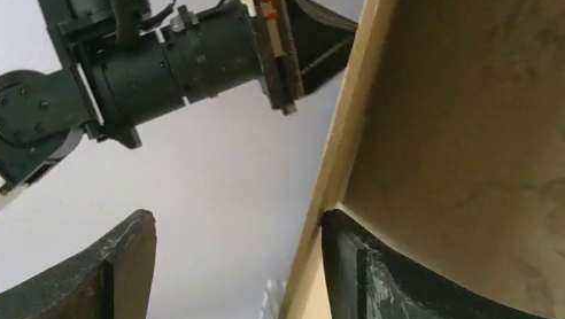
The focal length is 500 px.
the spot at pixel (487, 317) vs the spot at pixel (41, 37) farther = spot at pixel (41, 37)
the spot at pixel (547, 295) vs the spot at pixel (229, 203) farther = spot at pixel (229, 203)
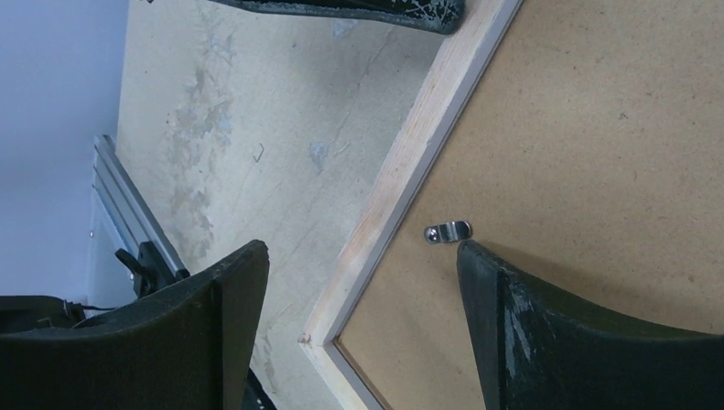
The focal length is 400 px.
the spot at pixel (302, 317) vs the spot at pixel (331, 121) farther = spot at pixel (302, 317)
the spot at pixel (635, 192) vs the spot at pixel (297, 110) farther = spot at pixel (297, 110)
